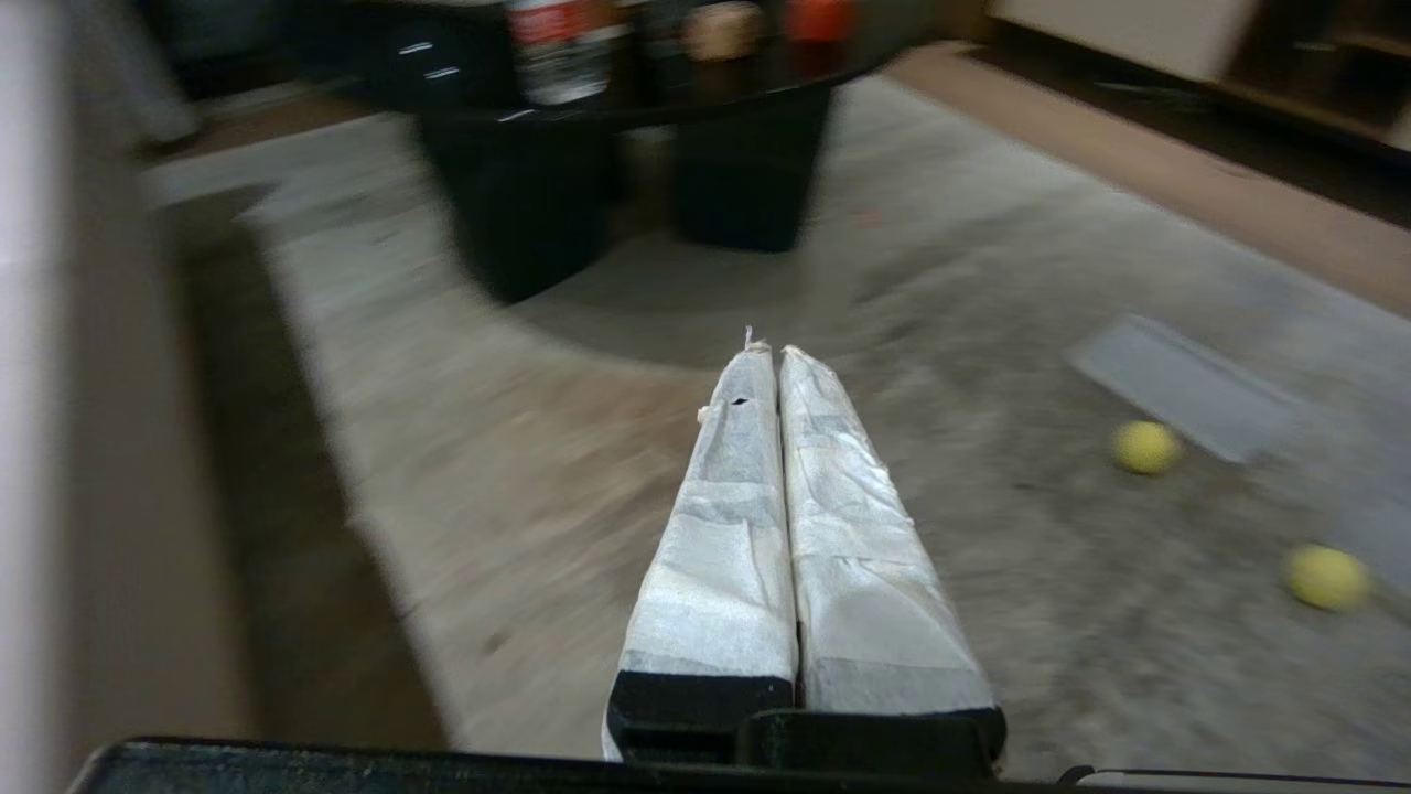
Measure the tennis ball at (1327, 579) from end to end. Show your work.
Actual span ≈ 6.6 cm
Endpoints: (1319, 608), (1336, 551)
Apparent span = √((1336 - 1319)² + (608 - 551)²) = 59 px
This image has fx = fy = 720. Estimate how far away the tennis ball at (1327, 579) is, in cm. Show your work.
Depth = focal length × actual span / apparent span = 720 × 6.6 / 59 = 80.5 cm
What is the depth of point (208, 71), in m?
1.81
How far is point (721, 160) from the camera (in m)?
1.19
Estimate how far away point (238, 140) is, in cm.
169.9
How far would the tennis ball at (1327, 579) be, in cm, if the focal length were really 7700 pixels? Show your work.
Depth = focal length × actual span / apparent span = 7700 × 6.6 / 59 = 861.4 cm
